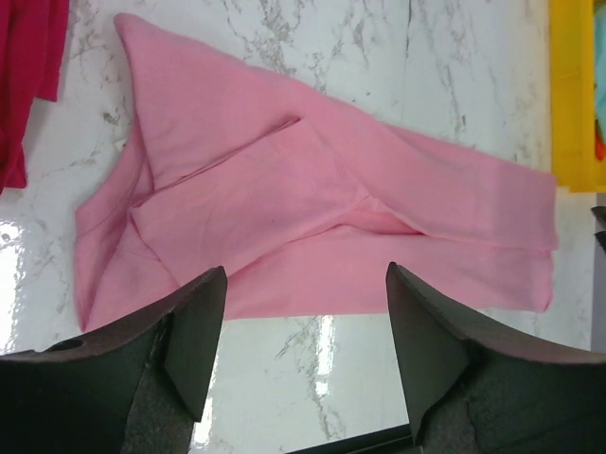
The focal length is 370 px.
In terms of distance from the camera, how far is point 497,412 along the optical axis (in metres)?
0.06

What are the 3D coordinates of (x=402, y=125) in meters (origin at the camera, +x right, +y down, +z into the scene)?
(0.110, -0.120, 0.432)

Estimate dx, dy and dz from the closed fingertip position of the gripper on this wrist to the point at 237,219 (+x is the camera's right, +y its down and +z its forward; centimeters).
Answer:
(-6.0, -2.6, 17.5)

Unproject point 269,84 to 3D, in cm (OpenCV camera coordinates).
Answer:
(-3.5, -13.0, 33.4)

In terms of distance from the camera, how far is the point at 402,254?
0.43 metres

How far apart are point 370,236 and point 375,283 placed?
0.05m

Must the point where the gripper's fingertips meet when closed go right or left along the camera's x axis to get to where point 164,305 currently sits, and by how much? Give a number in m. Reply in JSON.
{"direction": "left", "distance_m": 0.038}

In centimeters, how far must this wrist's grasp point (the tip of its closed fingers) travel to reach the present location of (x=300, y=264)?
20.5

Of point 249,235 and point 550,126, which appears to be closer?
point 249,235

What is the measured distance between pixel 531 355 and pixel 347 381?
1.168 ft

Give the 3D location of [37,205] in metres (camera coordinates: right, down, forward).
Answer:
(-0.186, -0.016, 0.251)

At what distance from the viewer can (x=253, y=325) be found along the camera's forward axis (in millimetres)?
335

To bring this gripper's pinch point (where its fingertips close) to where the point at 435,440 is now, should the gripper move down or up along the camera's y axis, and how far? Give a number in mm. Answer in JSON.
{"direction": "down", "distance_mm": 35}

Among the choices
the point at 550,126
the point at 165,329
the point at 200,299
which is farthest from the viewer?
the point at 550,126

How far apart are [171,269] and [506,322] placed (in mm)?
484

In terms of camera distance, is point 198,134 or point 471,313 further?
point 198,134

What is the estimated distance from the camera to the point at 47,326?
0.25 metres

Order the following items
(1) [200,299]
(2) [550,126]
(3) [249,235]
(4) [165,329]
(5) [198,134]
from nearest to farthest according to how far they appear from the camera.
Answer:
(4) [165,329]
(1) [200,299]
(5) [198,134]
(3) [249,235]
(2) [550,126]

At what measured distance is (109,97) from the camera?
0.27 meters

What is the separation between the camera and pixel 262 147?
332mm

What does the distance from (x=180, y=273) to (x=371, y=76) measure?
0.29 metres

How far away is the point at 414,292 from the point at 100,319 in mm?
238

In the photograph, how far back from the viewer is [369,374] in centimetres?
40.5

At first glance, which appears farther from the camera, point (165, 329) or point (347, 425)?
point (347, 425)

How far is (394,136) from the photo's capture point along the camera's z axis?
415mm

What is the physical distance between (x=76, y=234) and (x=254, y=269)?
0.458 ft

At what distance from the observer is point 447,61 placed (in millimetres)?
473
